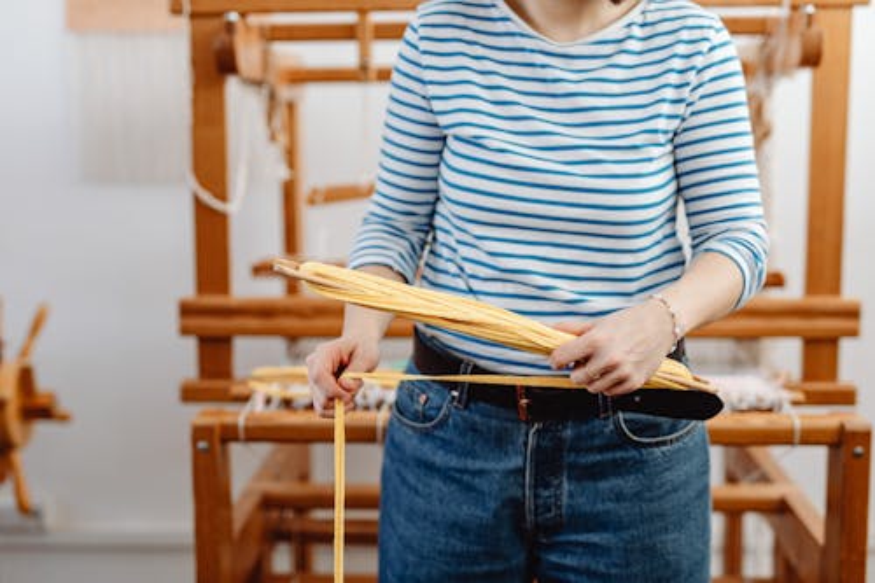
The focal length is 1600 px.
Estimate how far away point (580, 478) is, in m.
1.743
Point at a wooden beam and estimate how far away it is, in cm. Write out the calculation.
Location: (244, 394)
Edges: (181, 389), (853, 394)
Span in pixels = sqrt((853 - 181)^2 + (394 - 389)^2) = 672 px
Actual span ≈ 108.7 cm
Depth = focal length * actual span / span in pixels = 1600 * 108.7 / 672 = 258.8 cm
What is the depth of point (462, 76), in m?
1.757
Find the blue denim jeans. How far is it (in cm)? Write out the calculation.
Location: (541, 494)
Edges: (384, 484), (709, 508)
Span in pixels = sqrt((709 - 384)^2 + (508 - 484)^2) = 326 px
Actual span ≈ 36.2 cm
Depth = focal length * actual span / span in pixels = 1600 * 36.2 / 326 = 177.7 cm
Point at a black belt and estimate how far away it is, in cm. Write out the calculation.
Location: (564, 398)
Edges: (413, 363), (718, 412)
Span in pixels = sqrt((718 - 413)^2 + (412 - 363)^2) = 309 px
Actual span ≈ 33.3 cm
Depth = focal length * actual span / span in pixels = 1600 * 33.3 / 309 = 172.4 cm
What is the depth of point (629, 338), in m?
1.555
